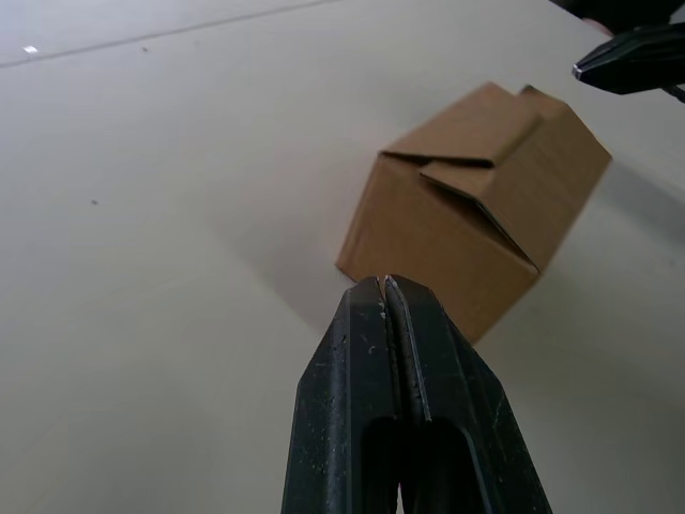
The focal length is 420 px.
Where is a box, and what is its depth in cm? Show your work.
Pixel: (472, 200)
Edges: (386, 148), (556, 249)
Apparent size = sqrt((556 - 386)^2 + (249 - 148)^2) = 198 px
Physical size ≈ 7.1 cm
Depth = focal length * physical size / apparent size = 420 * 7.1 / 198 = 15.1 cm
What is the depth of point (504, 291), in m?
0.147
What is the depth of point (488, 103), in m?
0.195
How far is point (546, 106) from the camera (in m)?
0.190
